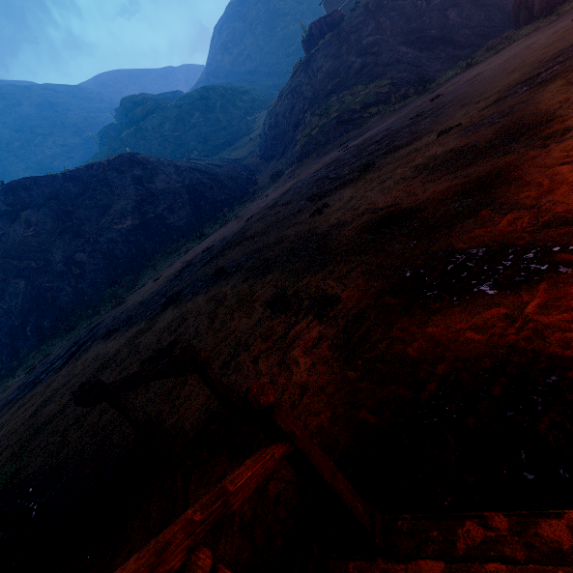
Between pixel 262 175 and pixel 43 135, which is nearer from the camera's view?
pixel 262 175

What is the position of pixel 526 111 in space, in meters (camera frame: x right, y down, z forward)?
(4.02, -2.93, 5.37)

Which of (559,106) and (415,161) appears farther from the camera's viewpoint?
(415,161)

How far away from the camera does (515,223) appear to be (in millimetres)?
3213

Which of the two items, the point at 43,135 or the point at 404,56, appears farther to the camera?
the point at 43,135

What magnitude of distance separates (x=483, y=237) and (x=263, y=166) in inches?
1363

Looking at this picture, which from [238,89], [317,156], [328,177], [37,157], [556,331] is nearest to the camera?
[556,331]

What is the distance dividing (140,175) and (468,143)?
27201 mm

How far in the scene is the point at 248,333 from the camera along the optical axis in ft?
14.6

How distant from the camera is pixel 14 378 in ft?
46.5

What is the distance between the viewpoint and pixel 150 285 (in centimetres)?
1593

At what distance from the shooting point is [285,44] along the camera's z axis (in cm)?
6747

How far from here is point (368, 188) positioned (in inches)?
298

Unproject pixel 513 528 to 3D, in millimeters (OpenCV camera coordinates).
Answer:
(919, 981, 1265)

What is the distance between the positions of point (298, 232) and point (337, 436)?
6.13 m

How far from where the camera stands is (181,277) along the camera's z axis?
1238cm

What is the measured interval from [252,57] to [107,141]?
124 ft

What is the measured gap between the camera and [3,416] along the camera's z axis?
917 centimetres

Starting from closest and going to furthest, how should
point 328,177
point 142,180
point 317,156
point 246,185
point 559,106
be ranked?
point 559,106 → point 328,177 → point 317,156 → point 142,180 → point 246,185

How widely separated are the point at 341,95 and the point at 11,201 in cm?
3020

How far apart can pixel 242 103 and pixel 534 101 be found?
205 feet

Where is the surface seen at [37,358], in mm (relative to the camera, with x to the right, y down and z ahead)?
(-13412, 3907, 16154)

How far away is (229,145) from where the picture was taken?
175ft
